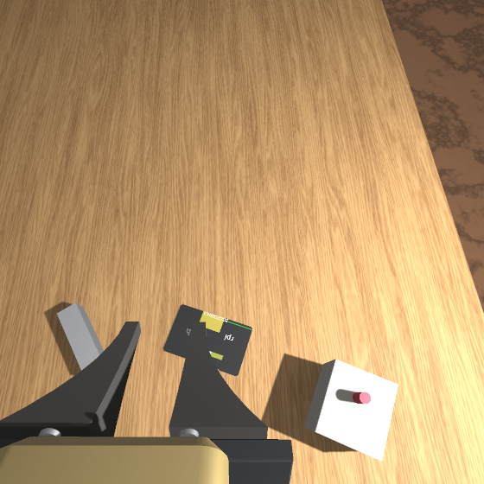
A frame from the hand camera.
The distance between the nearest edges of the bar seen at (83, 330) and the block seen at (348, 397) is 21.0 cm.
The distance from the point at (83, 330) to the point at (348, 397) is 27.2 cm.
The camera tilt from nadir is 24°.
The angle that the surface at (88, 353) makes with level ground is 0°.
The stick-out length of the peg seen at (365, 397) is 2.1 cm.
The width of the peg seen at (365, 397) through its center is 0.9 cm.
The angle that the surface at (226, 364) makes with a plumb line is 90°.
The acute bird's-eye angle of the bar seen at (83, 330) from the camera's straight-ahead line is 32°.
